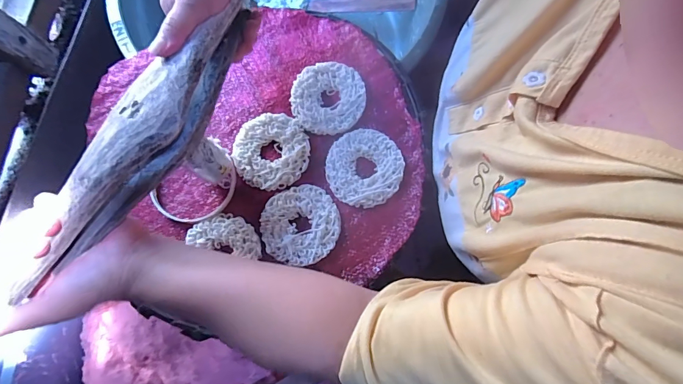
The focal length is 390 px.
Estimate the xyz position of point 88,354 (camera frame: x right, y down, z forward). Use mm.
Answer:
(-317, 204, 484)

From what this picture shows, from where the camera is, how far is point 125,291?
0.940 ft

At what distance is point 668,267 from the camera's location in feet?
0.479

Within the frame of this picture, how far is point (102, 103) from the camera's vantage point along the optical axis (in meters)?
0.416

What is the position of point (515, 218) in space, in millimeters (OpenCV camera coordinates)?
(109, 17, 242)

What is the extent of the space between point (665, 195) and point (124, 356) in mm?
544

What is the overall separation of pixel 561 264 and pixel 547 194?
0.047 meters

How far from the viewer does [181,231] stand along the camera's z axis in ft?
1.282

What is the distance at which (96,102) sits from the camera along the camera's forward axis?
1.360ft

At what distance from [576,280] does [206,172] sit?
312mm

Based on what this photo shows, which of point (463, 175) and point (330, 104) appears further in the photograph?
point (330, 104)

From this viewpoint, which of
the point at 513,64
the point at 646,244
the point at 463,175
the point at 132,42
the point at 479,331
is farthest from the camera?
the point at 132,42

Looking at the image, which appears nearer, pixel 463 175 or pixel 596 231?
pixel 596 231

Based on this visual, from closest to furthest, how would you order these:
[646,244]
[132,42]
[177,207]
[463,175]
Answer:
[646,244], [463,175], [177,207], [132,42]

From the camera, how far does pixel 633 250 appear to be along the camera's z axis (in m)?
0.158

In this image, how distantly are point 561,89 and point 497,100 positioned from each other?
0.258 feet

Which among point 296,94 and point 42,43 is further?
point 42,43

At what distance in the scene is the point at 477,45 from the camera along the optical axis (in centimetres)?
32.1

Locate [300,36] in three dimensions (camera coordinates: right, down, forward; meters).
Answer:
(-0.046, -0.174, 0.433)

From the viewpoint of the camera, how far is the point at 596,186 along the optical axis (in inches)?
7.36

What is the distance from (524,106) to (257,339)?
0.234 m

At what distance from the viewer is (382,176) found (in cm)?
38.8

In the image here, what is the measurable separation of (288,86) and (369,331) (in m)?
0.280
